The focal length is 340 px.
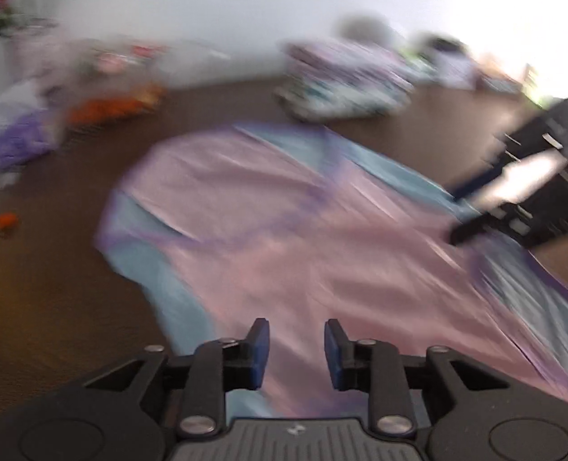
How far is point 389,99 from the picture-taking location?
0.423 m

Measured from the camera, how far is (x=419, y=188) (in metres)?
0.319

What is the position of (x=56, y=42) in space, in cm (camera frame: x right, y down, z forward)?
(-42.4, -35.4, 44.2)

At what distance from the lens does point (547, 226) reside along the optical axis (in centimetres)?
15.9

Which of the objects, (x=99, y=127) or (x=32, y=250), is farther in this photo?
(x=99, y=127)

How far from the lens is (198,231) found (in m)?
0.294

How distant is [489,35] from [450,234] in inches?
24.88

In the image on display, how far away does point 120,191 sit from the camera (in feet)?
1.198

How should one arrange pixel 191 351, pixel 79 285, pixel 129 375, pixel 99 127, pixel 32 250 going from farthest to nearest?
pixel 99 127 → pixel 32 250 → pixel 79 285 → pixel 191 351 → pixel 129 375

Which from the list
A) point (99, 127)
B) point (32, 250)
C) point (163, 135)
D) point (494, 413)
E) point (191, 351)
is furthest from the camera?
point (99, 127)

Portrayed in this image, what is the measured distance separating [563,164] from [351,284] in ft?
0.603

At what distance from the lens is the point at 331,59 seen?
40.1 cm

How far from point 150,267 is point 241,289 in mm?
84

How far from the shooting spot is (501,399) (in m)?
0.057

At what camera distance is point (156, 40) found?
566mm

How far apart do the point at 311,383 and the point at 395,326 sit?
0.223 ft

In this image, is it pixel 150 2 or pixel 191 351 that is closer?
pixel 191 351

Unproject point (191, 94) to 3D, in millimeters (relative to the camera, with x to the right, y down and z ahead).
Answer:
(-182, -266, 598)

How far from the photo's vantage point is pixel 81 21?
50.5cm

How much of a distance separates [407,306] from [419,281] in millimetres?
26

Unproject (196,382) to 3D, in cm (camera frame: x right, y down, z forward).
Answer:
(-2.2, 3.8, 7.6)

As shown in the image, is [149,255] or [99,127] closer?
[149,255]

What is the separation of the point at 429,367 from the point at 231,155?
13.55 inches
